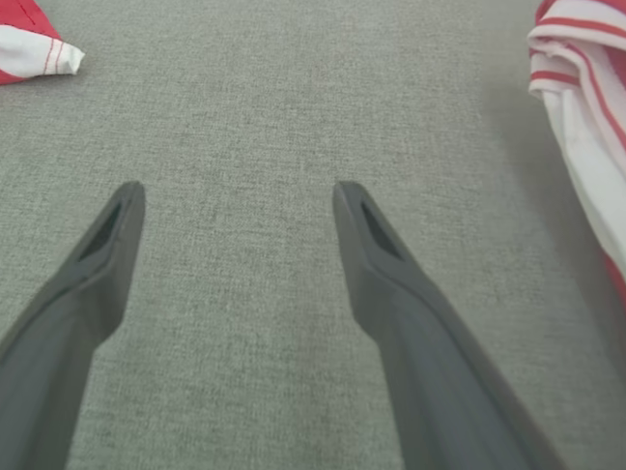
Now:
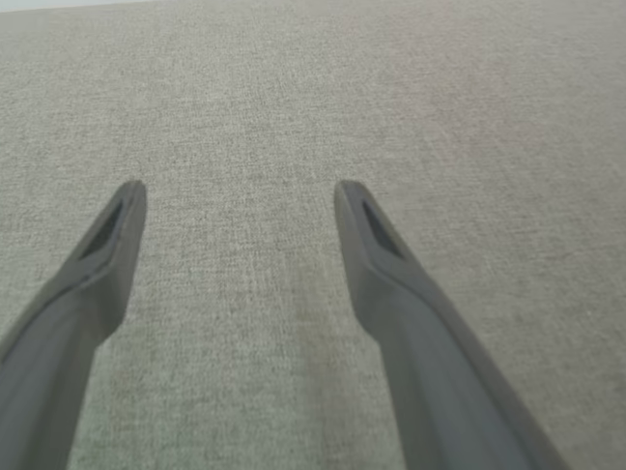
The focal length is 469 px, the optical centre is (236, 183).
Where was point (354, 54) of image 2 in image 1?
[491, 11]
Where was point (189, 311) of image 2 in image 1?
[362, 159]
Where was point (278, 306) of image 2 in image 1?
[430, 166]
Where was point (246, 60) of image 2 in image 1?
[397, 3]
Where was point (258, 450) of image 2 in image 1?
[415, 244]
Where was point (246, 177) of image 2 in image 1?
[403, 83]
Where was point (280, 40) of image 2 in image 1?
out of view
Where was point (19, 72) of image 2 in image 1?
out of view
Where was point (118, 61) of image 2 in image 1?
out of view
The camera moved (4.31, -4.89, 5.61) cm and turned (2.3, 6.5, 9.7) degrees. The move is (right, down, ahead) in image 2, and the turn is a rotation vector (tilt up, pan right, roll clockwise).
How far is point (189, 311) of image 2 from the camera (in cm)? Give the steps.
Match in image 1: (362, 159)
Lens distortion: small
Without the rotation = (362, 159) rotated by (-2.3, -6.5, -9.7) degrees = (302, 162)
Shift in y = 162 - 311 = -149 px
Pixels from centre = 162 - 183 = -21 px
Depth = (focal length · move down - pixels from centre · move ahead) / shift = (469 · (-4.89) - (-21) · 5.61) / (-149) = (-2293.41 - (-117.81)) / (-149) = -2175.6 / (-149) = 14.6 cm
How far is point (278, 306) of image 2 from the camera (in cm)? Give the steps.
Match in image 1: (430, 166)
Lens distortion: small
Without the rotation = (430, 166) rotated by (-2.3, -6.5, -9.7) degrees = (366, 158)
Shift in y = 158 - 306 = -148 px
Pixels from centre = 158 - 183 = -25 px
Depth = (focal length · move down - pixels from centre · move ahead) / shift = (469 · (-4.89) - (-25) · 5.61) / (-148) = (-2293.41 - (-140.25)) / (-148) = -2153.16 / (-148) = 14.5 cm
